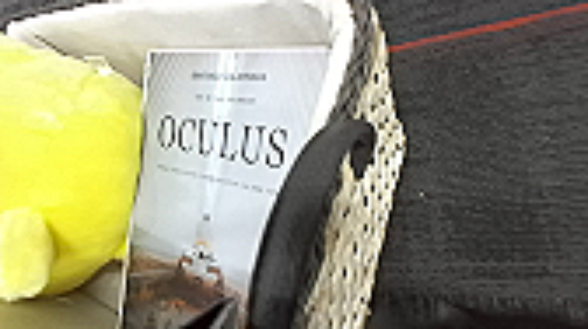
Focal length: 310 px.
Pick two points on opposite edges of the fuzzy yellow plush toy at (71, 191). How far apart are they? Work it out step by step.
Physical span ≈ 19.8 cm
Edges: (71, 61), (71, 288)
Span in pixels = 288 - 61 = 227 px
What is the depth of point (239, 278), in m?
0.216
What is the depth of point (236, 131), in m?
0.222
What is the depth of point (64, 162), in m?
0.223
